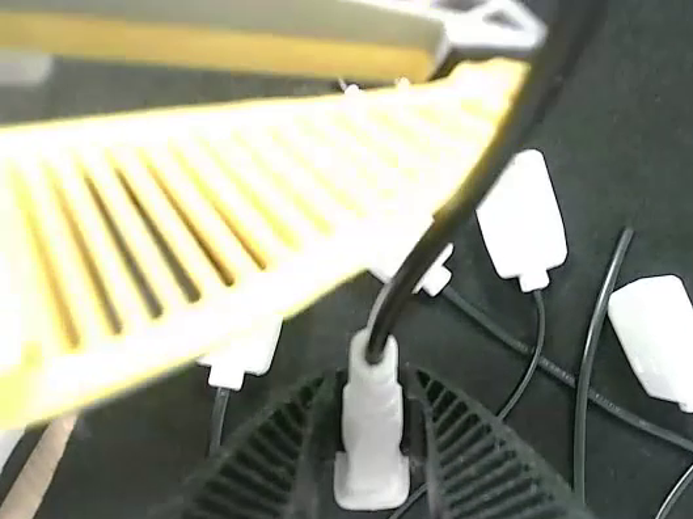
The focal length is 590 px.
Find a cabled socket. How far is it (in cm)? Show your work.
Position in the image: (371, 452)
Edges: (341, 419), (402, 419)
Size in pixels = 402 - 341 = 61 px
Real size: about 1.3 cm
Distance from the camera = focal length * real size / size in pixels = 590 * 1.3 / 61 = 12.6 cm
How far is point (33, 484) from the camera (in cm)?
22.1
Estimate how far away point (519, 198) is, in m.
0.242
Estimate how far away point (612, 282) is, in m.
0.261
